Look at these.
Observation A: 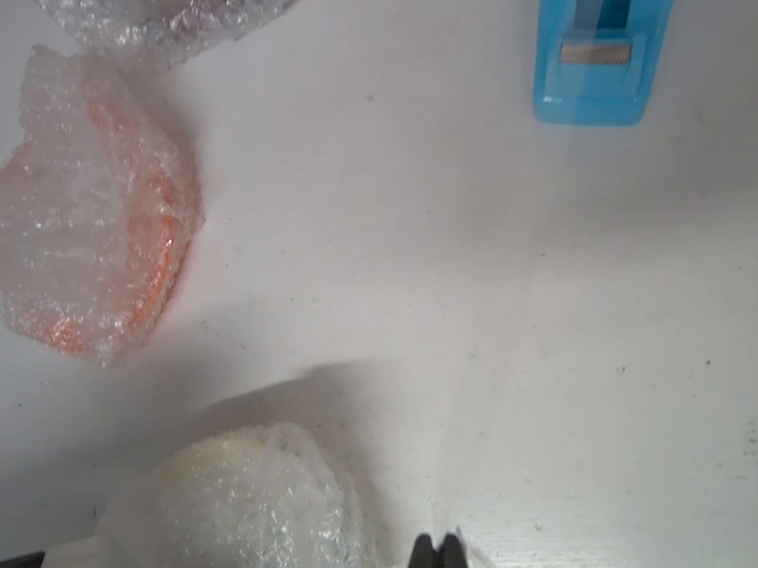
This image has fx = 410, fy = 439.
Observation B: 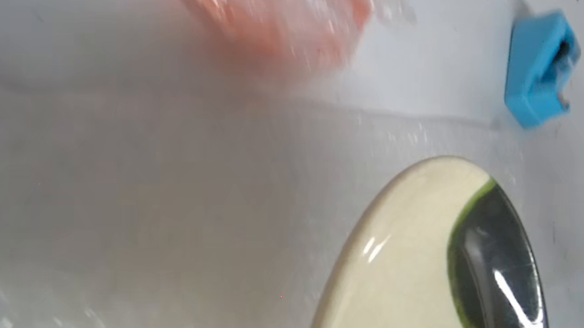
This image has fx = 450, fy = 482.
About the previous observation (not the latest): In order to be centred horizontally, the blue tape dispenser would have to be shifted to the left.
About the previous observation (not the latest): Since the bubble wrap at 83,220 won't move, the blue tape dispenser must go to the left in the image to meet it.
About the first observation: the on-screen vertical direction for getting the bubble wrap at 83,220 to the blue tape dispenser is up
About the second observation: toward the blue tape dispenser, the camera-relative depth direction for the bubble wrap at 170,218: farther
